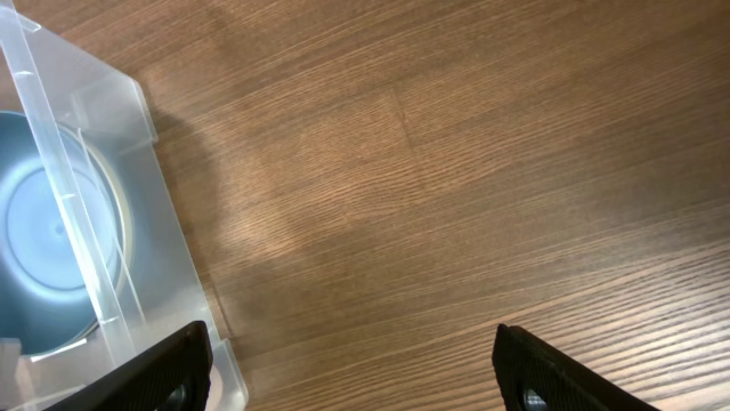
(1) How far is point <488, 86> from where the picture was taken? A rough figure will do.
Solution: roughly 32 cm
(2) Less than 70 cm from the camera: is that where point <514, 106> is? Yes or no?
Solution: yes
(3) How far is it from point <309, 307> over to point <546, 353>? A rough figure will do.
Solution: roughly 29 cm
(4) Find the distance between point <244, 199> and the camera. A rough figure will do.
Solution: roughly 35 cm
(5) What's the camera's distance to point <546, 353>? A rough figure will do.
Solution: roughly 7 cm
